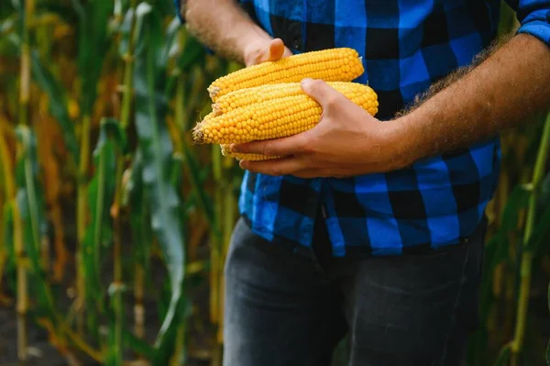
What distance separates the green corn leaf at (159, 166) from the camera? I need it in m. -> 1.85 metres.
